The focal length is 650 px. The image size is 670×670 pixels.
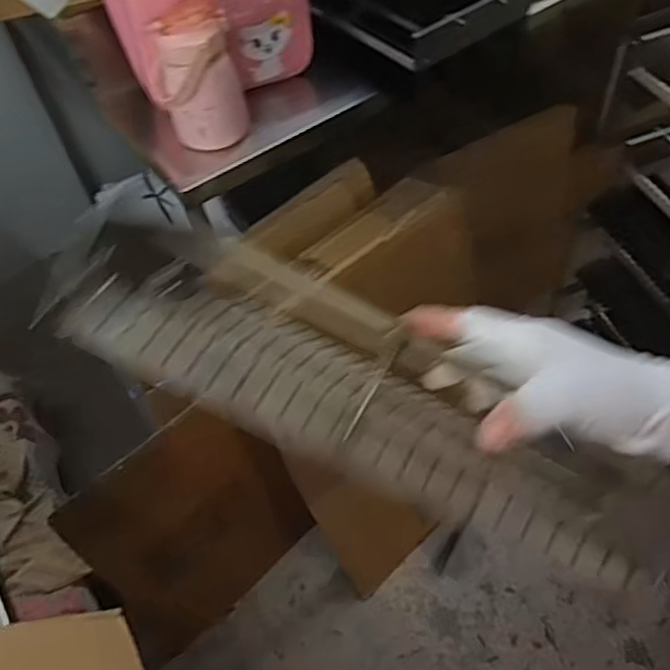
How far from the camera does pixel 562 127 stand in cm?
136.0

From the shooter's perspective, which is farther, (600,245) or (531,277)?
(531,277)

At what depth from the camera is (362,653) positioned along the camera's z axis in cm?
122.0

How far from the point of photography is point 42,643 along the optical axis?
0.423 meters

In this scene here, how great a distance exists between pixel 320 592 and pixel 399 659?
0.184m

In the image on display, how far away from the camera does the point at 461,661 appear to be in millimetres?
1218

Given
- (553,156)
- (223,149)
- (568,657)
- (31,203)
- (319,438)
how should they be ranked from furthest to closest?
(31,203), (553,156), (568,657), (223,149), (319,438)

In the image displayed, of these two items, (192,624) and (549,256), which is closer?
(192,624)

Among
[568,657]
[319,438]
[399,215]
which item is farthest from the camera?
[568,657]

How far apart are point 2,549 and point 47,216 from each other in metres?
0.917

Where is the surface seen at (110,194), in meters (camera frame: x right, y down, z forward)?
(-0.598, -0.376, 1.700)

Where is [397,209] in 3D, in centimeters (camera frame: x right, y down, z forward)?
(10.5, -21.1, 107.1)

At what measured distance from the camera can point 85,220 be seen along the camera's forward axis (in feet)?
5.668

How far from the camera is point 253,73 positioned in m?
0.975

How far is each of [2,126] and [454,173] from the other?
1125mm

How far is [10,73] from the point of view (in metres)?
1.577

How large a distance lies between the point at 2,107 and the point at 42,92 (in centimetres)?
10.4

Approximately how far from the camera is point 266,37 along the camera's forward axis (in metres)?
0.958

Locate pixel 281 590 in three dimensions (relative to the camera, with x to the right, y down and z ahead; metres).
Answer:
(-0.103, 0.493, 1.274)

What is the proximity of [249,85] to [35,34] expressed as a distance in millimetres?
827

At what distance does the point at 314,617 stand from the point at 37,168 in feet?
4.222

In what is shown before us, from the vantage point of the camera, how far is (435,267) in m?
1.071

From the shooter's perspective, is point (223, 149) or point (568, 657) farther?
point (568, 657)
